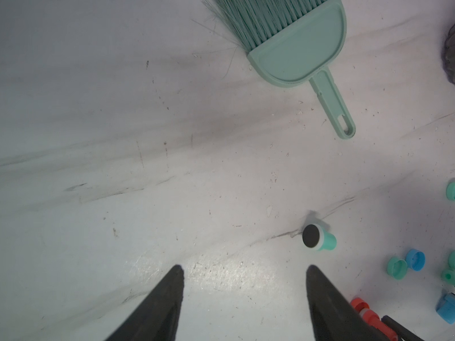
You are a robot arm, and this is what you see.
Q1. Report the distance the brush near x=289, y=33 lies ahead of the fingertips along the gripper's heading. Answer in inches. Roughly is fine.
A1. 7 in

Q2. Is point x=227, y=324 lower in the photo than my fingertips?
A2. yes

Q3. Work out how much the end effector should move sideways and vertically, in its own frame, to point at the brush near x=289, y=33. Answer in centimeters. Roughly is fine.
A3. 4 cm to the right / 11 cm up

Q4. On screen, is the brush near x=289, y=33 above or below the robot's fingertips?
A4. above

